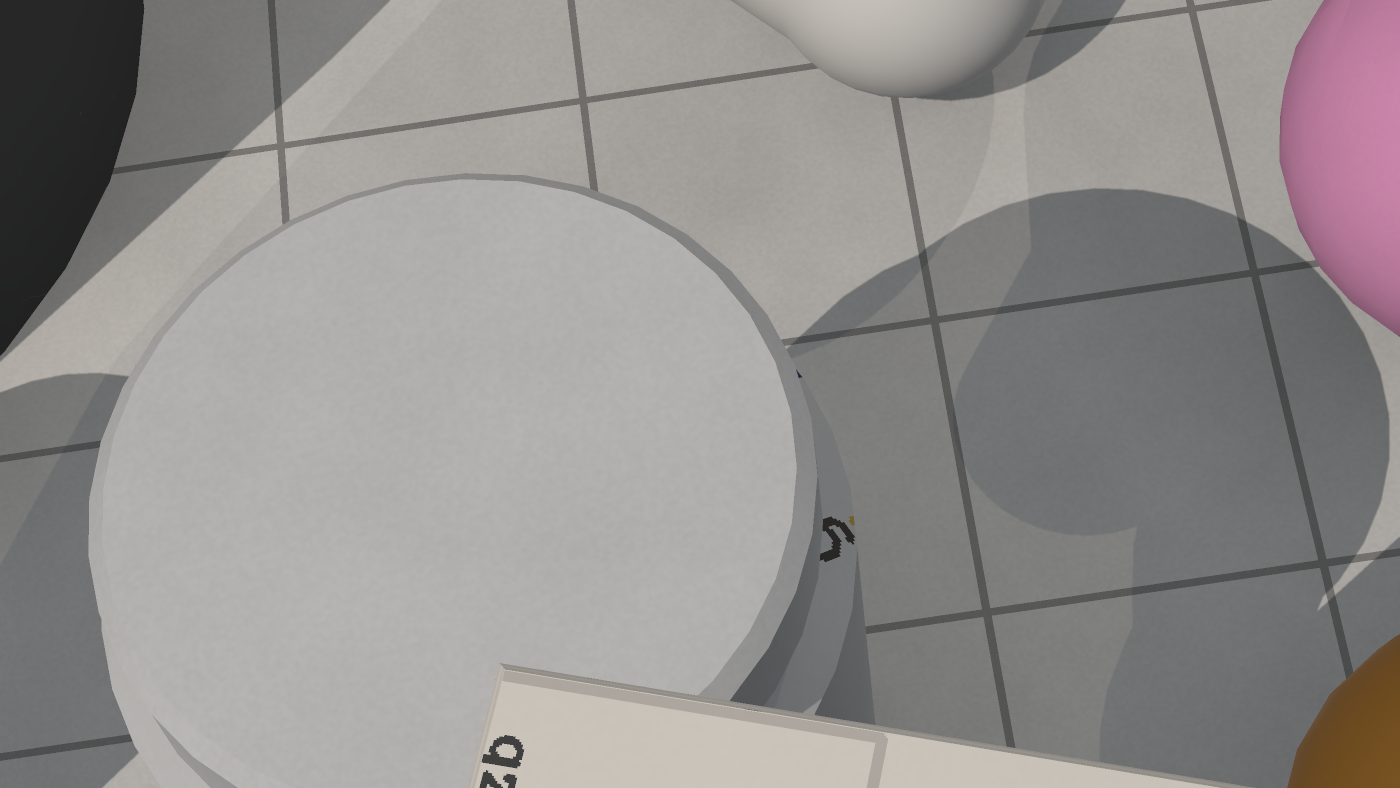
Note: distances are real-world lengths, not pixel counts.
Prompt: Give me the direct distance from the spot at pixel column 782, row 328 to the spot at pixel column 1171, row 717. Reply in plain English.
Response: It's about 8.6 cm.

Prompt: Which is the far one, the spot at pixel column 456, row 757 or the spot at pixel column 207, row 242? Reply in plain English.
Response: The spot at pixel column 207, row 242, I'd say.

Prompt: how much further back is the spot at pixel column 83, row 81 compared to the spot at pixel column 633, row 345
Reply in plain English.
Response: Around 15.8 cm deeper.

Prompt: Checking: how far is the spot at pixel column 1171, row 717 from my camera right now? Reply in plain English.
Response: Its depth is about 44.6 cm.

Prompt: Camera distance of the spot at pixel column 597, row 180? Reply in plain English.
Response: About 49.6 cm from the camera.

